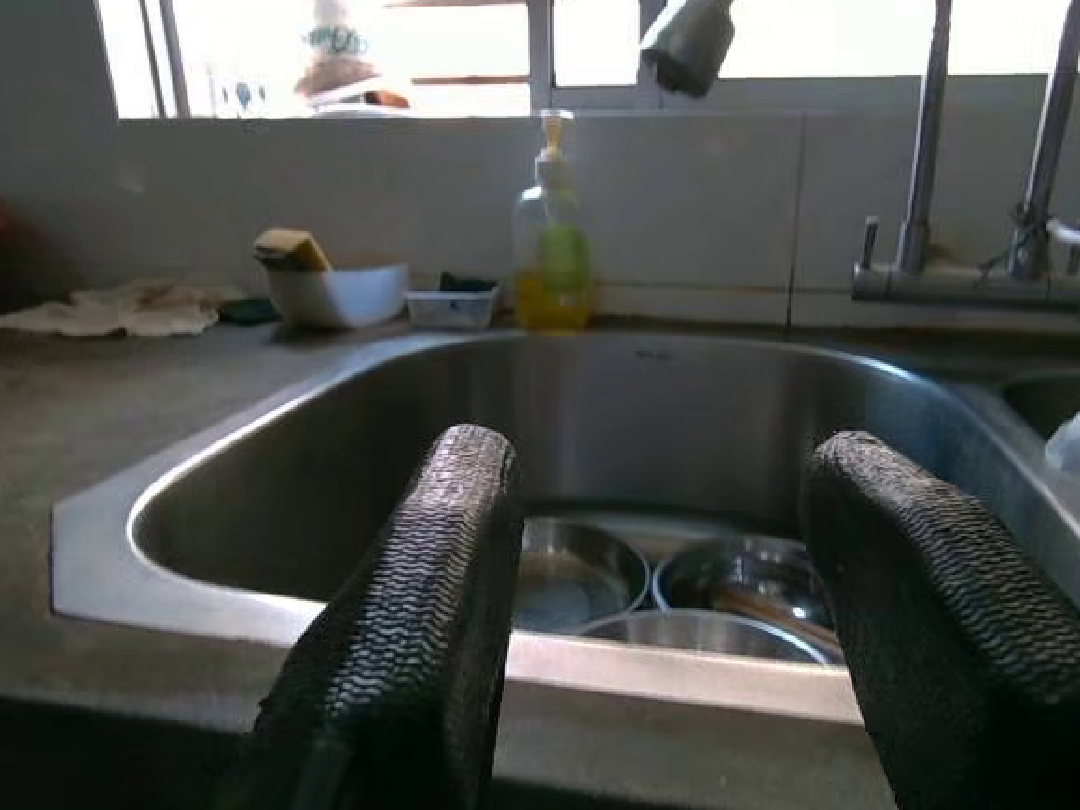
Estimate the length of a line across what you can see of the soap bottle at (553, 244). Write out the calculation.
Actual span ~ 18.9 cm
Opposite edges: (553, 111), (553, 331)
Span in pixels = 331 - 111 = 220 px
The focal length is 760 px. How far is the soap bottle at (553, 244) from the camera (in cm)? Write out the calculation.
Depth = focal length * actual span / span in pixels = 760 * 18.9 / 220 = 65.3 cm
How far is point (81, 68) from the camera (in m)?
0.807
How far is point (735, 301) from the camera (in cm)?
71.5
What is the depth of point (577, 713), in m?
0.211
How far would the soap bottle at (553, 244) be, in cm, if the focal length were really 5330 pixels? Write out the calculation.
Depth = focal length * actual span / span in pixels = 5330 * 18.9 / 220 = 457.9 cm
